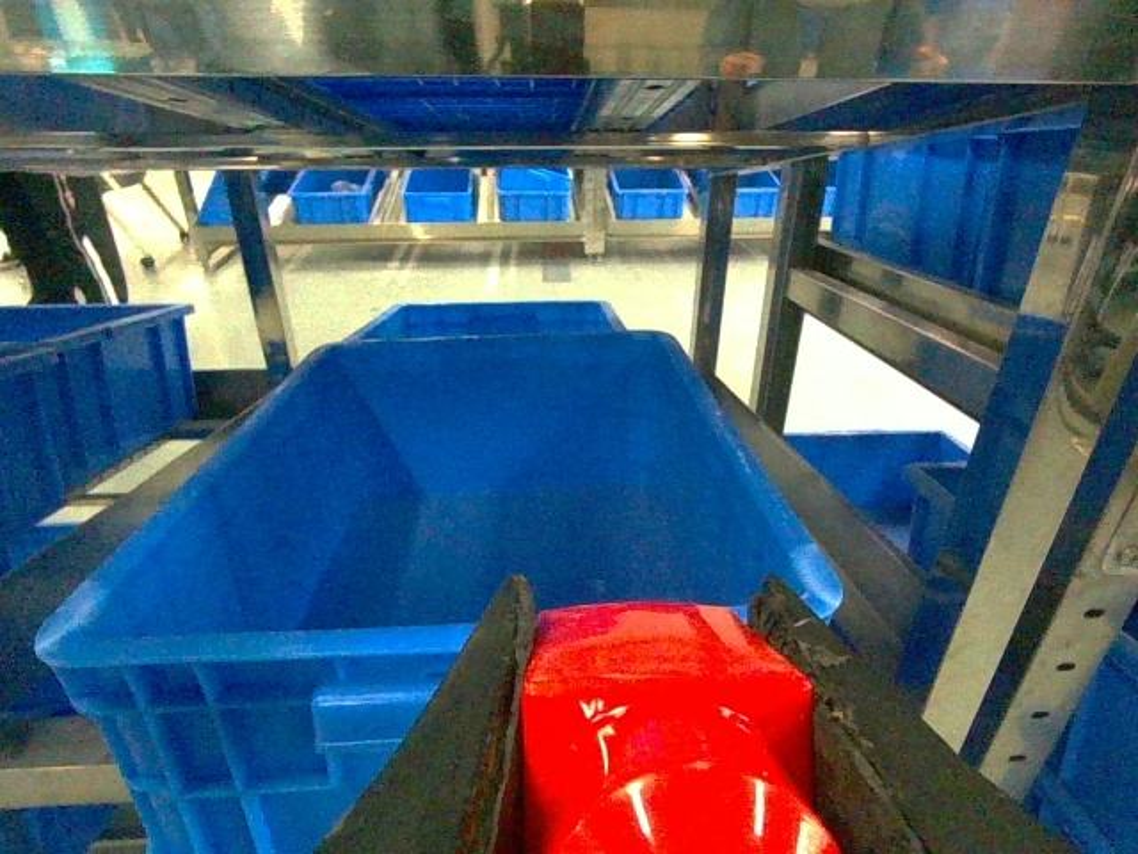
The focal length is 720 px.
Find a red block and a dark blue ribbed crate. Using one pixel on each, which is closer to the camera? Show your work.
Red block: pixel (667, 710), depth ≈ 7.1 cm
Dark blue ribbed crate: pixel (445, 483), depth ≈ 71.7 cm
Compare the depths: 7.1 < 71.7
Closer to the camera: red block
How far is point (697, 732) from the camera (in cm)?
6.9
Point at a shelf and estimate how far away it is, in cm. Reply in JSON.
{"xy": [1067, 589], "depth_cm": 44.5}
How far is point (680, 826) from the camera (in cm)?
6.1
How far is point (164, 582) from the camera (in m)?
0.346
